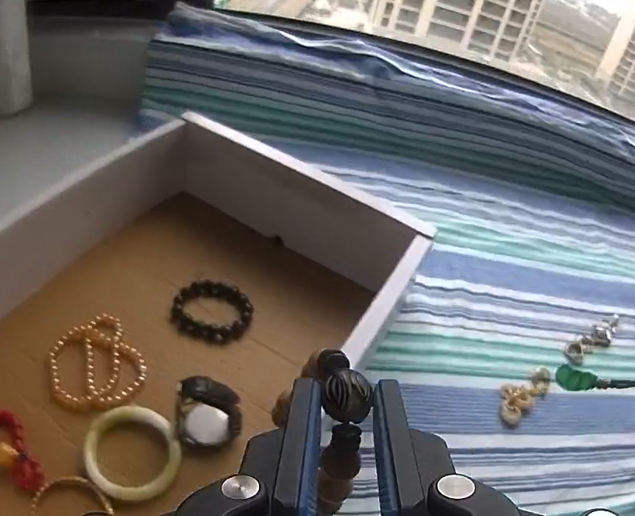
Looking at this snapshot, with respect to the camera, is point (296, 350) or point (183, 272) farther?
point (183, 272)

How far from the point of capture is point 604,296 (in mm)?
605

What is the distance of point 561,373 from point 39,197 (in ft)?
1.865

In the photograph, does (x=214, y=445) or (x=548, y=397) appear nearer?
(x=214, y=445)

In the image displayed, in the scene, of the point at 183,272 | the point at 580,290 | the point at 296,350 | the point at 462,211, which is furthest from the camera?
the point at 462,211

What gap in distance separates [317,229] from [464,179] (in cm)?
34.9

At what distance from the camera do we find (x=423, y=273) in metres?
0.560

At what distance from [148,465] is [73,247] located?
0.241 metres

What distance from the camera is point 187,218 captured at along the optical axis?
54.5cm

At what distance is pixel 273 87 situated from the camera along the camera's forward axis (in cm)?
69.2

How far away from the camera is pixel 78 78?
691mm

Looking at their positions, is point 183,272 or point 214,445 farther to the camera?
point 183,272

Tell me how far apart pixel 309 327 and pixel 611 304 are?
44.4 centimetres

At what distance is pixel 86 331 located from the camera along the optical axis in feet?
1.309

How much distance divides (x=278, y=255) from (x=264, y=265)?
22mm

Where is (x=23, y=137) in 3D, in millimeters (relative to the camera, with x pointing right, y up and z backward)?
(-448, 184, -620)

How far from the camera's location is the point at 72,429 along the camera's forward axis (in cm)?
33.7

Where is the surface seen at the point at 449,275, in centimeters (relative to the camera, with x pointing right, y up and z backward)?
(15.9, -2.0, -56.7)

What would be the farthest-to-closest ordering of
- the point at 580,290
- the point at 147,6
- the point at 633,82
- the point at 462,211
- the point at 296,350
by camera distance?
the point at 633,82 > the point at 147,6 > the point at 462,211 > the point at 580,290 > the point at 296,350

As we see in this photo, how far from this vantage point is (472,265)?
589 millimetres

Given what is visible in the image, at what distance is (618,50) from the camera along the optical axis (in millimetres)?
785

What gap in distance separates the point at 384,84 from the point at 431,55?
160mm

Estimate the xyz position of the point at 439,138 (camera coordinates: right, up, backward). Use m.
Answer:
(0.194, 0.193, -0.740)
